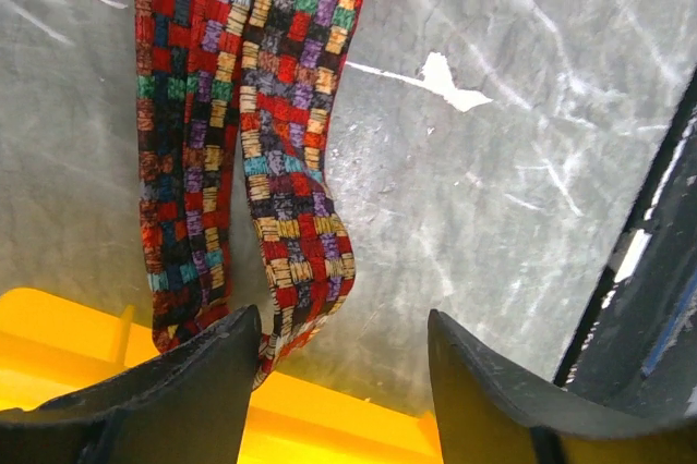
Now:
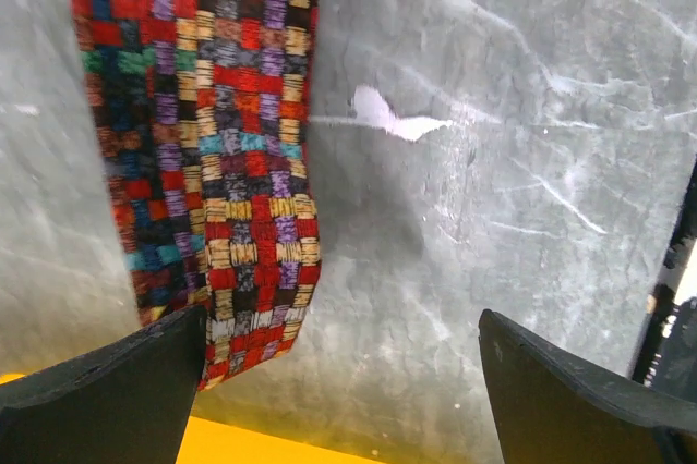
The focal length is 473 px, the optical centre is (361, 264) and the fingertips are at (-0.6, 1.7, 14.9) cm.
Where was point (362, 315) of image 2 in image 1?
[387, 266]
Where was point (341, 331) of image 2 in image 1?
[366, 279]
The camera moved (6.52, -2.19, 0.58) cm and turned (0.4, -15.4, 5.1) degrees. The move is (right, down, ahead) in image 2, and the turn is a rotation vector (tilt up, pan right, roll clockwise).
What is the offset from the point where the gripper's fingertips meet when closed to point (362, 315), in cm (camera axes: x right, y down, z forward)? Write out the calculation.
Same point in image 1: (387, 266)
Lens distortion: small
Without the rotation = (387, 266) rotated by (-0.4, 15.4, -5.1) degrees = (520, 261)
Disparity in x = 520 - 362 = 158 px
Pixels from centre = 520 - 361 = 159 px
Depth = (focal length · move right - pixels from centre · move ahead) / disparity = (473 · 6.52 - 159 · 0.58) / 158 = (3083.96 - 92.22) / 158 = 2991.74 / 158 = 18.9 cm
Right of the camera = (x - centre x) · depth / focal length = (362 - 361) · 18.9 / 473 = 0.0 cm
Down from the camera = (y - centre y) · depth / focal length = (315 - 264) · 18.9 / 473 = 2.0 cm
Offset = (right, down, depth) - fingertips = (0.0, 2.0, 18.9) - (-0.6, 1.7, 14.9) = (0.6, 0.3, 4.0) cm
Between the fingers? no
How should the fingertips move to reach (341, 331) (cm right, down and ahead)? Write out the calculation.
Same point in image 1: (366, 279)
Lens distortion: small
Without the rotation = (366, 279) rotated by (-0.4, 15.4, -5.1) degrees = (498, 277)
Disparity in x = 498 - 341 = 157 px
Pixels from centre = 498 - 361 = 137 px
Depth = (focal length · move right - pixels from centre · move ahead) / disparity = (473 · 6.52 - 137 · 0.58) / 157 = (3083.96 - 79.46) / 157 = 3004.5 / 157 = 19.1 cm
Right of the camera = (x - centre x) · depth / focal length = (341 - 361) · 19.1 / 473 = -0.8 cm
Down from the camera = (y - centre y) · depth / focal length = (331 - 264) · 19.1 / 473 = 2.7 cm
Offset = (right, down, depth) - fingertips = (-0.8, 2.7, 19.1) - (-0.6, 1.7, 14.9) = (-0.2, 1.0, 4.2) cm
Between the fingers? no
